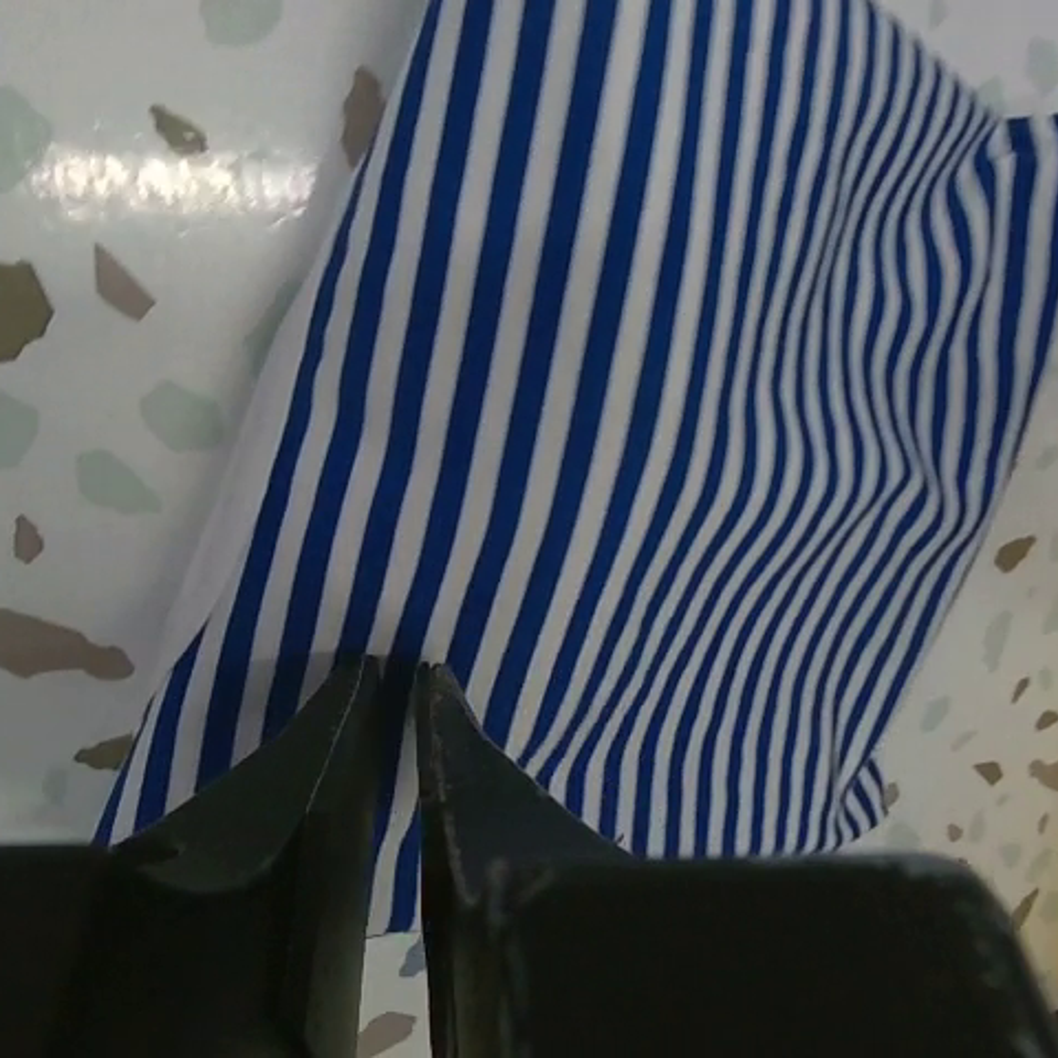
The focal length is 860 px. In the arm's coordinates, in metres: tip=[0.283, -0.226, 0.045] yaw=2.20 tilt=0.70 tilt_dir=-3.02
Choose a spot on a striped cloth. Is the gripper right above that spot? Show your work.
Striped cloth: pixel (642, 402)
Where the gripper would land: (383, 663)
Error right in the image ≈ 0.060 m
Error up in the image ≈ 0.044 m
Image right, in the arm's axes = (cos(yaw), sin(yaw)) = (cos(2.20), sin(2.20)) = (-0.589, 0.808)
Image up, in the arm's axes = (-sin(yaw), cos(yaw)) = (-0.808, -0.589)
Move = error right * image right + error up * image up = 0.060 * (-0.589, 0.808) + 0.044 * (-0.808, -0.589) = (-0.071, 0.023) m
Target = tip + move = (0.283, -0.226) + (-0.071, 0.023) = (0.212, -0.203) m
Distance to move = sqrt((-0.071)^2 + 0.023^2) = 0.075 m
Lined up (within 0.02 m)? 0.075 >= 0.02, so no
